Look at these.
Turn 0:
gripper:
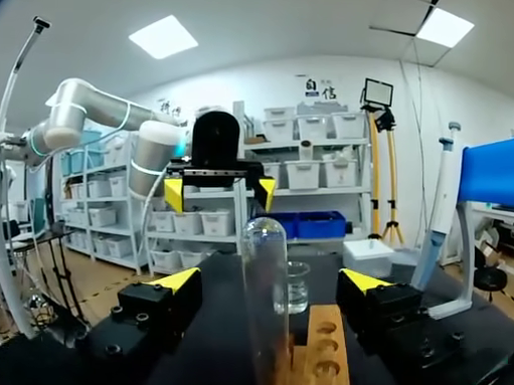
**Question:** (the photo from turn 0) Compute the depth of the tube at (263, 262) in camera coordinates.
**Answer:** About 0.12 metres.

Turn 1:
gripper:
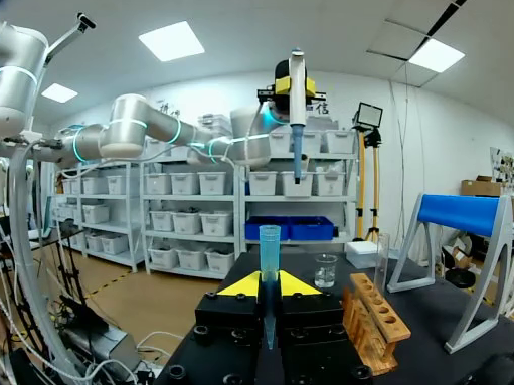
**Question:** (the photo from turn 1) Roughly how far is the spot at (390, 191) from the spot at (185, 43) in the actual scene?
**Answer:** About 3.03 metres.

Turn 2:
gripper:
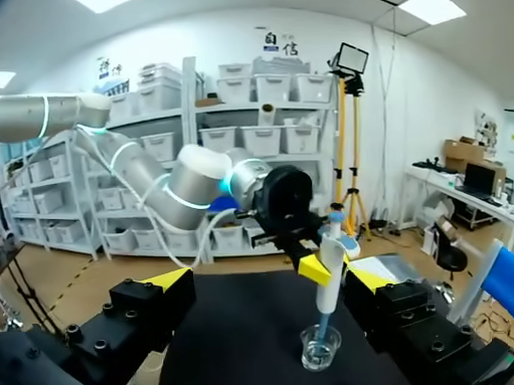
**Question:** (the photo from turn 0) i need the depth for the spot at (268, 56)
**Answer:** About 2.29 metres.

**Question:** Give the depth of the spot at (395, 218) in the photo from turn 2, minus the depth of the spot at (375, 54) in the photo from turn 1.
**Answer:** 0.60 metres.

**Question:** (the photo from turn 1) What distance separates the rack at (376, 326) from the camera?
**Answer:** About 0.24 metres.

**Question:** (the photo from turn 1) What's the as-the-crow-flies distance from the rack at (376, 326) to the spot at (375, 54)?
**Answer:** About 2.72 metres.

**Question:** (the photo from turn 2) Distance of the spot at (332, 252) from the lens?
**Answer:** About 0.21 metres.

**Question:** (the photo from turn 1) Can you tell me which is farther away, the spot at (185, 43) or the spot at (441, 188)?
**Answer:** The spot at (441, 188).

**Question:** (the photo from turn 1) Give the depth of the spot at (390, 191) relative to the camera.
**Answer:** About 2.34 metres.

